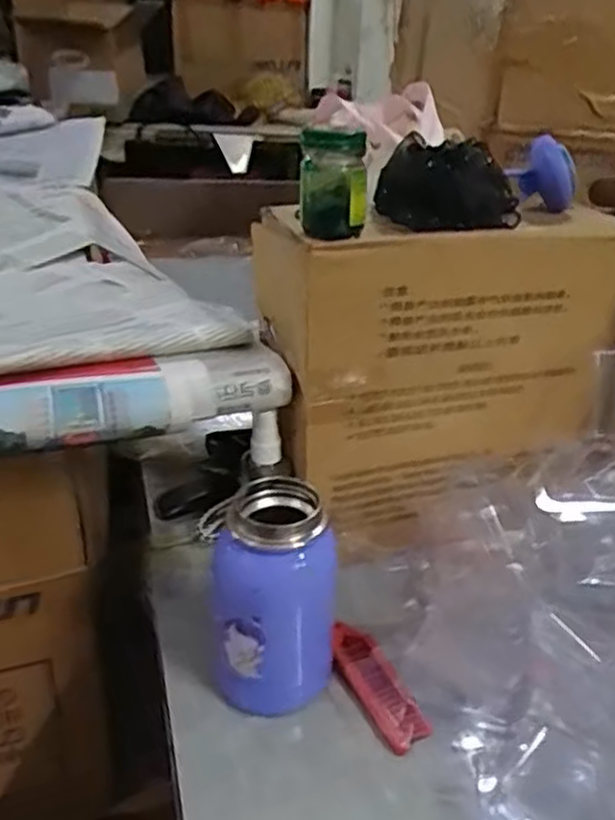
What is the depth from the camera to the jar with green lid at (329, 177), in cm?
48.2
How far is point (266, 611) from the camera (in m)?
0.44
